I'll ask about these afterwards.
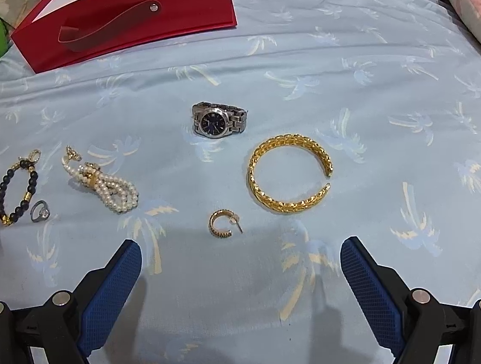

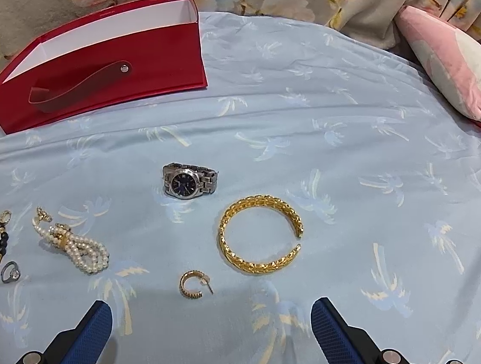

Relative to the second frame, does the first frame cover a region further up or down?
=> down
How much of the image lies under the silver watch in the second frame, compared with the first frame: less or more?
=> less
